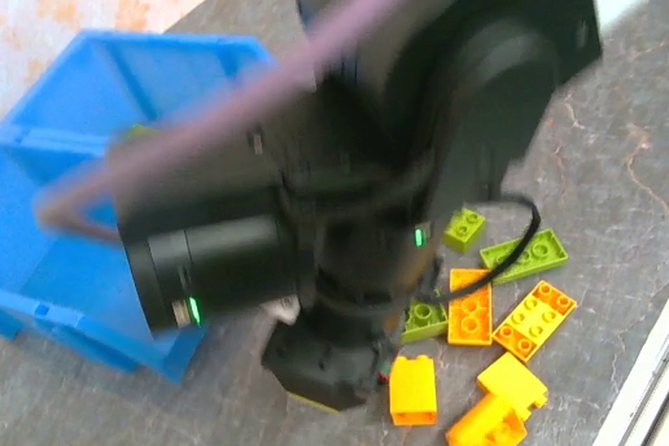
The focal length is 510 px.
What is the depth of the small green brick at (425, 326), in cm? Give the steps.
Physical span ≈ 2.8 cm
Edge pixels: (423, 339), (429, 305)
Span in the image = √((429 - 423)² + (339 - 305)²) = 35 px
Distance = focal length · physical span / span in the image = 510 · 2.8 / 35 = 40.8 cm
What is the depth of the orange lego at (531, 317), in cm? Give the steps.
Physical span ≈ 3.1 cm
Edge pixels: (519, 306), (550, 334)
Span in the image = √((550 - 519)² + (334 - 306)²) = 42 px
Distance = focal length · physical span / span in the image = 510 · 3.1 / 42 = 37.6 cm
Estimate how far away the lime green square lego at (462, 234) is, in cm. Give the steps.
Physical span ≈ 3.6 cm
Edge pixels: (454, 249), (474, 213)
Span in the image = √((474 - 454)² + (249 - 213)²) = 41 px
Distance = focal length · physical span / span in the image = 510 · 3.6 / 41 = 44.8 cm
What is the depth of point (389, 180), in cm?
16.2
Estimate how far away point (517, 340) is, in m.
0.38
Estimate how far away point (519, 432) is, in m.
0.35
